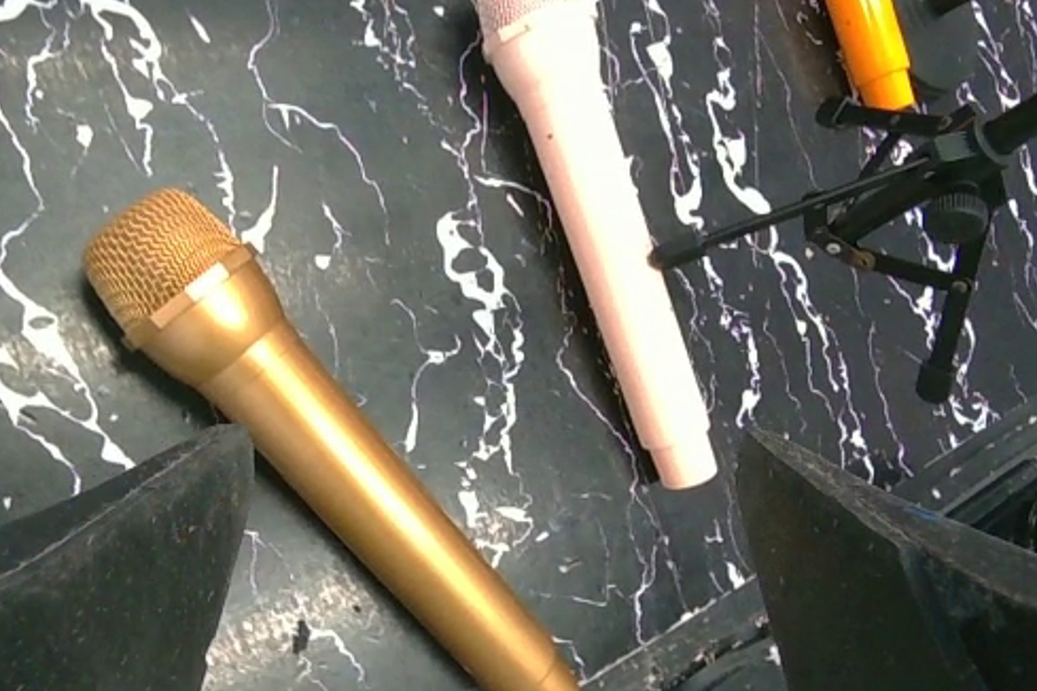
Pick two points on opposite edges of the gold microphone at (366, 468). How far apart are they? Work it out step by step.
True size ≈ 21.3 cm
Endpoints: (112, 222), (556, 653)
Size in the image = √((556 − 112)² + (653 − 222)²) = 619 px
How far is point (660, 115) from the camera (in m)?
0.41
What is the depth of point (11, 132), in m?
0.27
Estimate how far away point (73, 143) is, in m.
0.28
